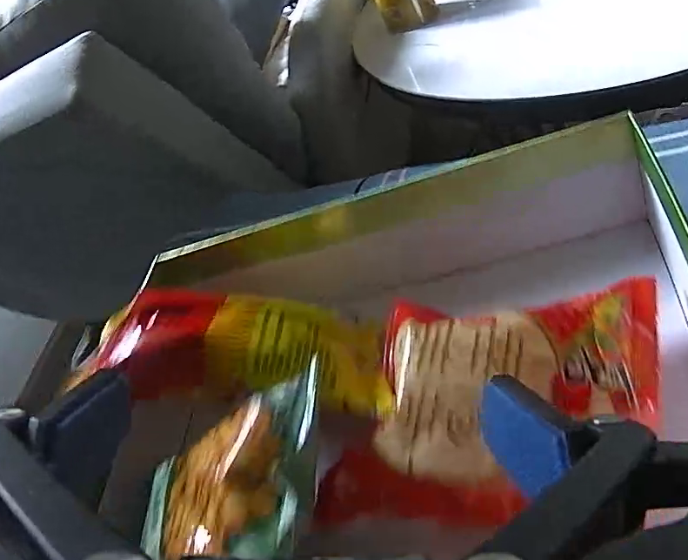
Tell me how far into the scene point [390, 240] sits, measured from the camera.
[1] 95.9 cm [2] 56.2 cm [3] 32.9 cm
[3] 32.9 cm
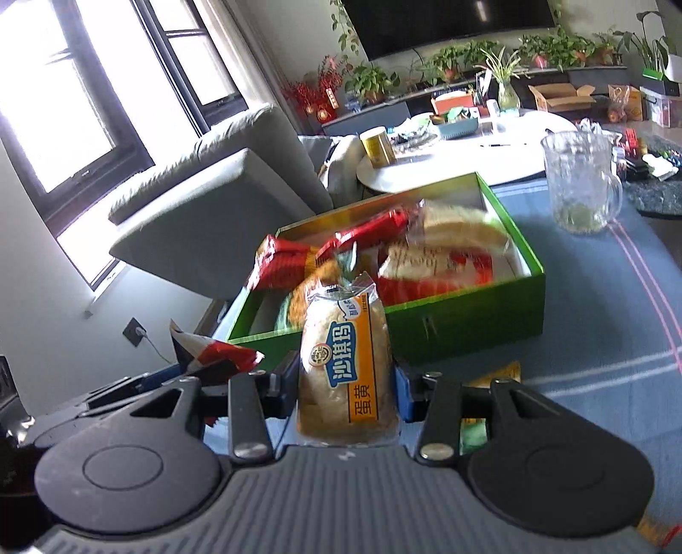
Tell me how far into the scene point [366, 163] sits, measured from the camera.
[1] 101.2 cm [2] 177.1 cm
[1] 101.2 cm
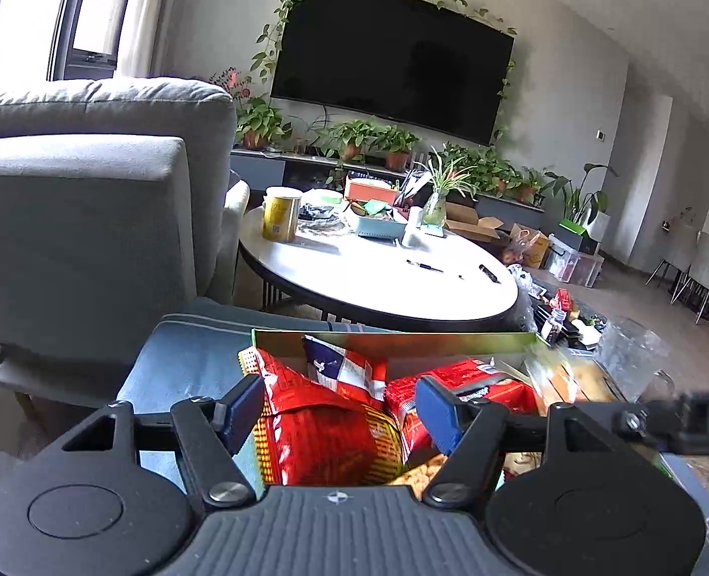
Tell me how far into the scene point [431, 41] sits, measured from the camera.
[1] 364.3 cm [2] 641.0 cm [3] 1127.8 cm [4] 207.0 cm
[4] 207.0 cm
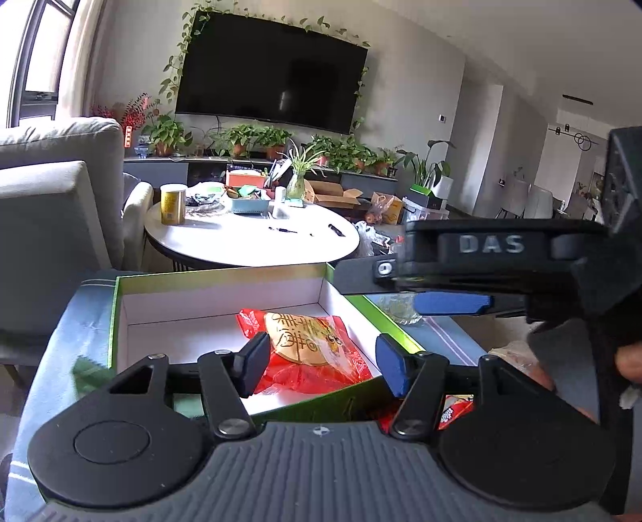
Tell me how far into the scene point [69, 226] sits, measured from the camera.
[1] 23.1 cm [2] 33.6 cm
[2] 33.6 cm
